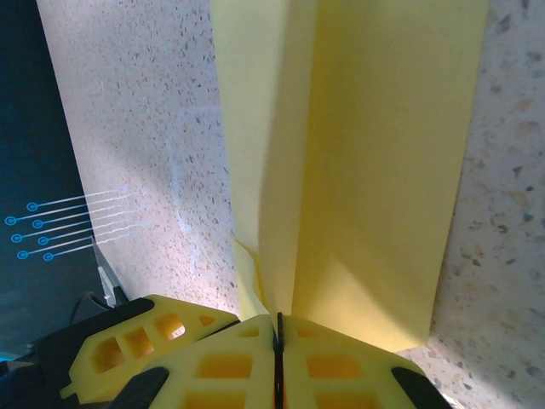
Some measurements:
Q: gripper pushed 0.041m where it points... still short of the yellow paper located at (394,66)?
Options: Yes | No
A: No
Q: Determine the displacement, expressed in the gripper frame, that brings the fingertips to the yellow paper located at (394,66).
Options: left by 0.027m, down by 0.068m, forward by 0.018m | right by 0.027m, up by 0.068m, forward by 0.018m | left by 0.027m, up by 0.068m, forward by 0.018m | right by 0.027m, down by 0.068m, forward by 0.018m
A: right by 0.027m, up by 0.068m, forward by 0.018m
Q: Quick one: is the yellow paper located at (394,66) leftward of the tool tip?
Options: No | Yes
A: No
